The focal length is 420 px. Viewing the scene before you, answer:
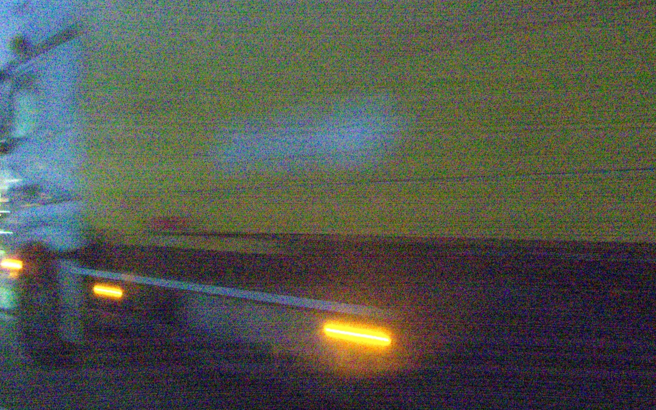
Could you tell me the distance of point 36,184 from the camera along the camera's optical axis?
451cm

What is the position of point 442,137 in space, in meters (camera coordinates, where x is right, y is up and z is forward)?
(0.58, 0.32, 2.09)

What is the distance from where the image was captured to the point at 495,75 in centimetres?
196

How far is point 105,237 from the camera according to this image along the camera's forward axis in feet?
12.3

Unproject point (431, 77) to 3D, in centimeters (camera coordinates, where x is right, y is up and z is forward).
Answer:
(52, 62, 211)

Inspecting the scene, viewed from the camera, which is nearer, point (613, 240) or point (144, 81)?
point (613, 240)

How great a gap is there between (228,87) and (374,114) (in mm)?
1159

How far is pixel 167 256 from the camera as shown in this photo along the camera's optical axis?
3.83 metres

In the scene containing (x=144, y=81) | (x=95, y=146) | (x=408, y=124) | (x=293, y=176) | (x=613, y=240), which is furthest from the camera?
(x=95, y=146)

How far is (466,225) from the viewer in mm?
2016

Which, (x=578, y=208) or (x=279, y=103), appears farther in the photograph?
(x=279, y=103)

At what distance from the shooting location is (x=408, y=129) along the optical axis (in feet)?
7.10

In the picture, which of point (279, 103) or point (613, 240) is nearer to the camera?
point (613, 240)

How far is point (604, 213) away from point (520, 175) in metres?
0.37

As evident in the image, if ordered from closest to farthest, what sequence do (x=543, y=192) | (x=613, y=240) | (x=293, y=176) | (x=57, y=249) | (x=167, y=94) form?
1. (x=613, y=240)
2. (x=543, y=192)
3. (x=293, y=176)
4. (x=167, y=94)
5. (x=57, y=249)

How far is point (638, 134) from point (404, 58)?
3.64 ft

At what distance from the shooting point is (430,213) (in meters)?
2.11

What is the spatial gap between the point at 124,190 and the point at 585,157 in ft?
10.9

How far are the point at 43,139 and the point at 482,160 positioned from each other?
4196 mm

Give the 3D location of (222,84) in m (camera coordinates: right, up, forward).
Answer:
(-0.73, 0.80, 2.93)

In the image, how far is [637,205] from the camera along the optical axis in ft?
5.48

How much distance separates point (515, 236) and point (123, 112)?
317 centimetres

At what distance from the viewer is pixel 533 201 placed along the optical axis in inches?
73.4
